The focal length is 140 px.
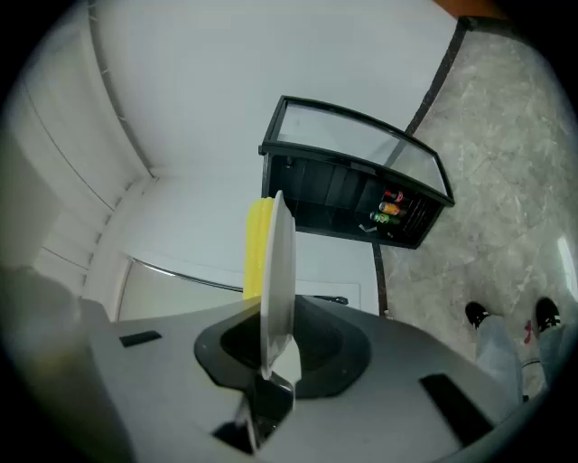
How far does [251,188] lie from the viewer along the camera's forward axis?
1.360 metres

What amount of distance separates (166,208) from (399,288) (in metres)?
2.303

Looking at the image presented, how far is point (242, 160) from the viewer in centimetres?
120.6

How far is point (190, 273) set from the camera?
0.913 m

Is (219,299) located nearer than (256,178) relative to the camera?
Yes

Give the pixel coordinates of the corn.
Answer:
(258, 244)

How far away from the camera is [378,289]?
0.979 metres

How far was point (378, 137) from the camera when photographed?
62.9cm

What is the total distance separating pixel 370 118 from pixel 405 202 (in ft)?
1.703

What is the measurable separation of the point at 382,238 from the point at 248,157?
1.283 m

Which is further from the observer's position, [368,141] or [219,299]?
[219,299]

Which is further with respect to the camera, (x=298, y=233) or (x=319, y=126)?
(x=298, y=233)

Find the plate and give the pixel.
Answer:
(277,271)

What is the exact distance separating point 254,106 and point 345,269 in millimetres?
1472

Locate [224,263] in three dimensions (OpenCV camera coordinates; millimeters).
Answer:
(-498, 250, 979)

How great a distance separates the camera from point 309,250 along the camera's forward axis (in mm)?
1104

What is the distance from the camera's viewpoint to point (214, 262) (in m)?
0.974

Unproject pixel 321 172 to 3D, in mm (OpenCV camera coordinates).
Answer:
(202, -372, 811)

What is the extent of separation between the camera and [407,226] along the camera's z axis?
0.761 m
